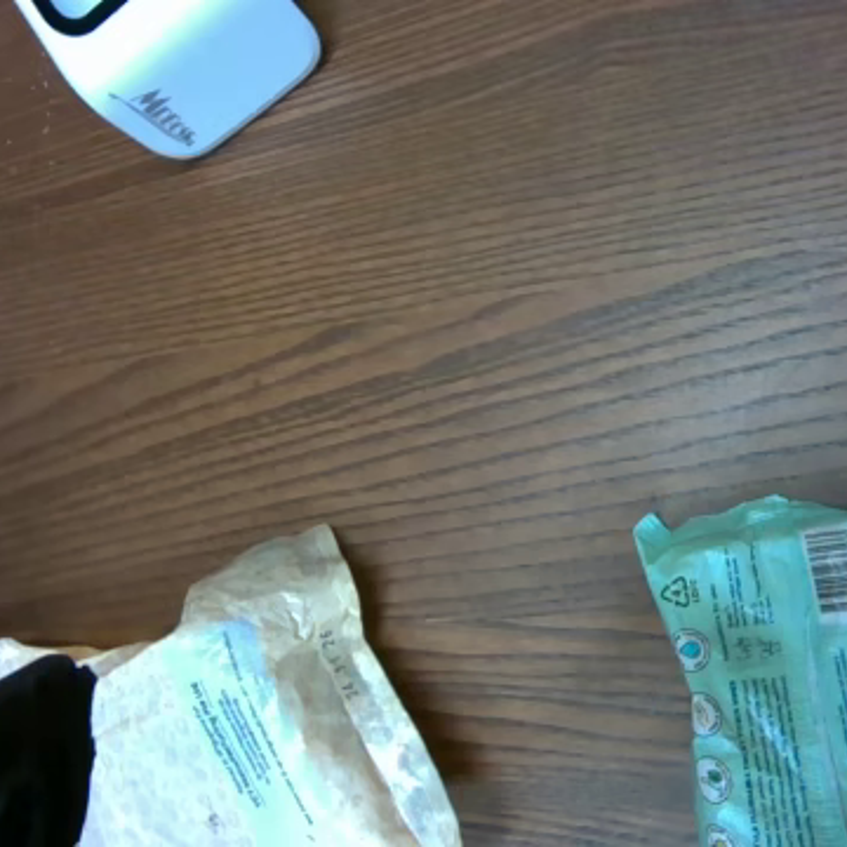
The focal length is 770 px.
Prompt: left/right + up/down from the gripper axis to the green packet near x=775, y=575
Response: 3.3 inches to the right and 2.7 inches down.

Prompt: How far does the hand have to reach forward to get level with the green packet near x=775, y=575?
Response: About 4.7 inches.

